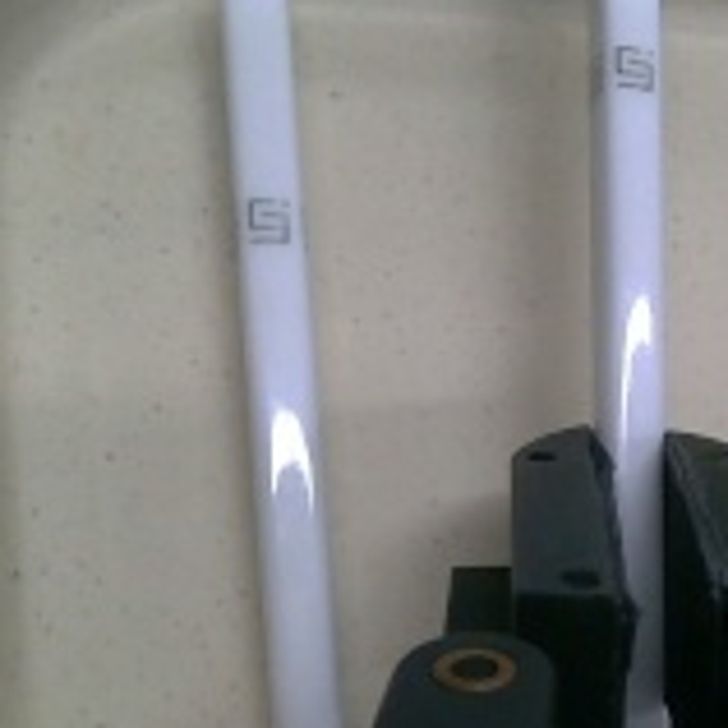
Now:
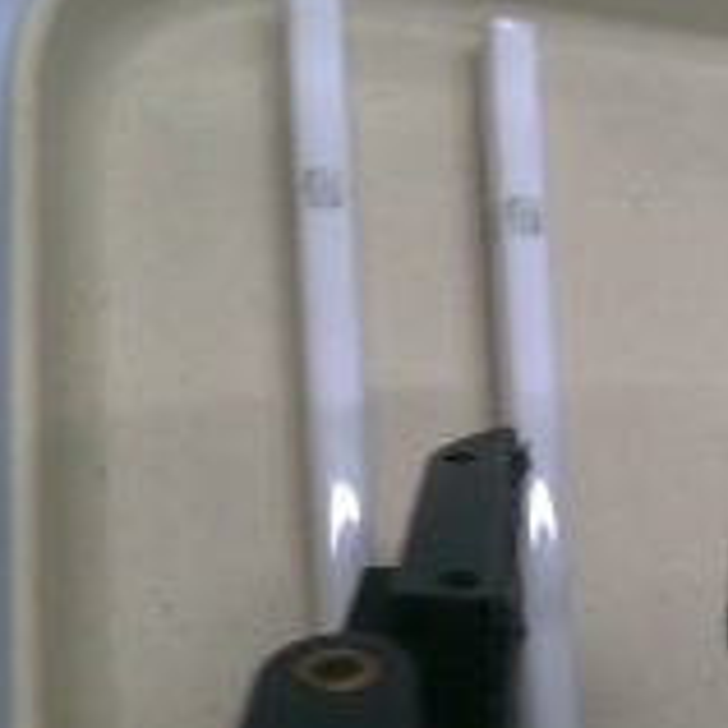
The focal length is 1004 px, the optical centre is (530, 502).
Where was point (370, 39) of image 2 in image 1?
[324, 30]
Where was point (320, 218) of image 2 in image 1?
[267, 253]
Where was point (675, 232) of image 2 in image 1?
[683, 240]
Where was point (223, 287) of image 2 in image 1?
[154, 342]
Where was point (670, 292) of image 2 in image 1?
[679, 312]
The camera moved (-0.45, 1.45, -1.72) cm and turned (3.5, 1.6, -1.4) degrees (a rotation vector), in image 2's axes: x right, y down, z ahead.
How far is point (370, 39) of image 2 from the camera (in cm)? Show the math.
In image 1: (324, 30)
Lens distortion: small
Corrected for the turn = (324, 30) rotated by (-3.5, -1.6, 1.4) degrees = (311, 95)
Shift in x = 311 - 370 = -59 px
Pixels from centre = 311 - 530 = -219 px
Depth = (focal length · move right - pixels from centre · move ahead) / shift = (1004 · (-0.45) - (-219) · (-1.72)) / (-59) = (-451.8 - 376.68) / (-59) = -828.48 / (-59) = 14.0 cm
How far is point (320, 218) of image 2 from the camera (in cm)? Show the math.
In image 1: (267, 253)
Lens distortion: small
Corrected for the turn = (267, 253) rotated by (-3.5, -1.6, 1.4) degrees = (246, 309)
Shift in y = 309 - 218 = 91 px
Pixels from centre = 309 - 502 = -193 px
Depth = (focal length · move down - pixels from centre · move ahead) / shift = (1004 · 1.45 - (-193) · (-1.72)) / 91 = (1455.8 - 331.96) / 91 = 1123.84 / 91 = 12.3 cm
